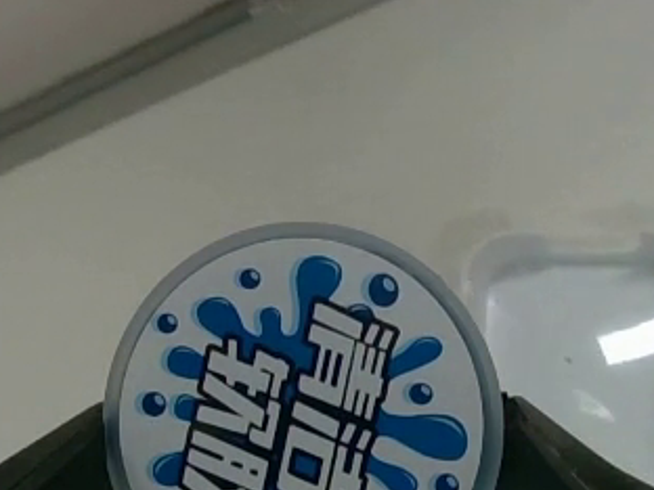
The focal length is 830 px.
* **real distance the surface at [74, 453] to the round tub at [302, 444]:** 3.4 cm
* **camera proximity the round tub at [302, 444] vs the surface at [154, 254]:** the round tub at [302, 444]
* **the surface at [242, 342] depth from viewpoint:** 13.0 cm
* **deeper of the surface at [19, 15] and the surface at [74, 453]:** the surface at [19, 15]
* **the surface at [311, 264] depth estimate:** 13.0 cm
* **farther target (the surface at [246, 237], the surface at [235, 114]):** the surface at [235, 114]
